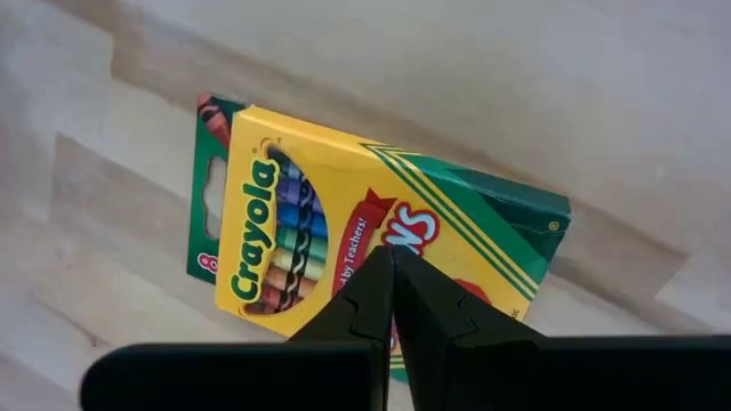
(1) How far away does the surface at (496, 303) sit from the point where this was shot?
Solution: 105mm
(2) From the viewpoint of this shot, is the surface at (577, 175) under 200mm away? Answer yes or no.
Solution: yes
(3) whats closer to the camera the surface at (17, 299) or the yellow-and-green cardboard crayon box at (343, 263)
Solution: the yellow-and-green cardboard crayon box at (343, 263)
(4) Depth reading at the surface at (430, 345)?
Solution: 72mm
